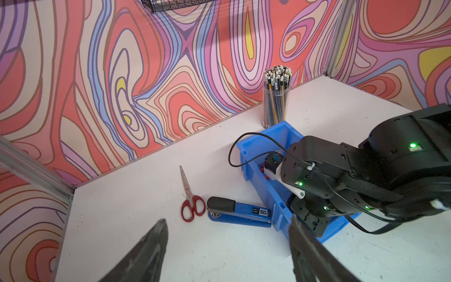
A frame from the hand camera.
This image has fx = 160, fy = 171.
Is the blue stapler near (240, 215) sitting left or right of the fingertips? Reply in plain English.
Right, judging by the image.
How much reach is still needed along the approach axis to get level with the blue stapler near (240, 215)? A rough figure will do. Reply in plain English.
Estimated 0.18 meters.
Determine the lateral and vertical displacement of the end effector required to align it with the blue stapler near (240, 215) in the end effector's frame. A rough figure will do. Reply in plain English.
Shift 0.03 meters right and 0.21 meters down.
